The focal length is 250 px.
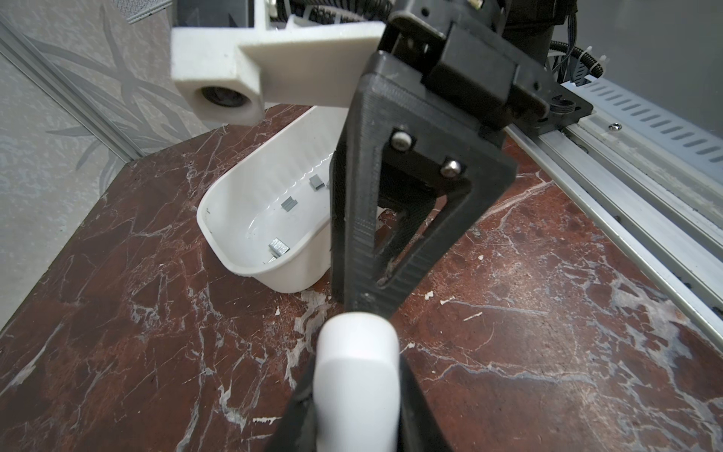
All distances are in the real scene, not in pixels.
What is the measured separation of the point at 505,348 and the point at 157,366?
0.308 meters

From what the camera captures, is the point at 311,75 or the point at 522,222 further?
the point at 522,222

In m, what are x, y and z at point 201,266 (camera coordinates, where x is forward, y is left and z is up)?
(0.311, 0.195, -0.048)

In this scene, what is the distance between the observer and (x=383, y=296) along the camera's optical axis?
0.314 ft

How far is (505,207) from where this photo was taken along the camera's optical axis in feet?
0.796

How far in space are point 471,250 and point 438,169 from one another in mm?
152

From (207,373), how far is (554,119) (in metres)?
0.422

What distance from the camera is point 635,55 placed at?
316mm

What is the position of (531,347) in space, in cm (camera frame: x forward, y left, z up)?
(17.3, -11.7, -7.9)

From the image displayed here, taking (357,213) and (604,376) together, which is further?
(604,376)

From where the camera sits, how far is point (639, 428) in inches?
5.47

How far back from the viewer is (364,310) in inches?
3.71

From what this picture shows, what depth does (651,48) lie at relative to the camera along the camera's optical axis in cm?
31.6

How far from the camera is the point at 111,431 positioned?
219mm

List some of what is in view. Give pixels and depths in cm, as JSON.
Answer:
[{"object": "white tray", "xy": [289, 279], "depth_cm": 21.9}]

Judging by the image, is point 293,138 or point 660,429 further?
point 293,138

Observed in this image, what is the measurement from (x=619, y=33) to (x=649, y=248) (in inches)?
13.38

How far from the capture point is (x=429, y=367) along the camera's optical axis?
183mm
